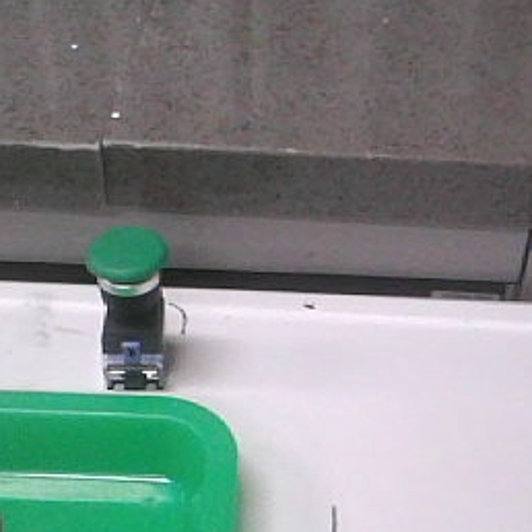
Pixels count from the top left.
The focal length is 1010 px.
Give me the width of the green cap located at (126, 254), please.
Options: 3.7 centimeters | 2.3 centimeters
3.7 centimeters
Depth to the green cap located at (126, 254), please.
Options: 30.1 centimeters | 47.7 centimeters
47.7 centimeters
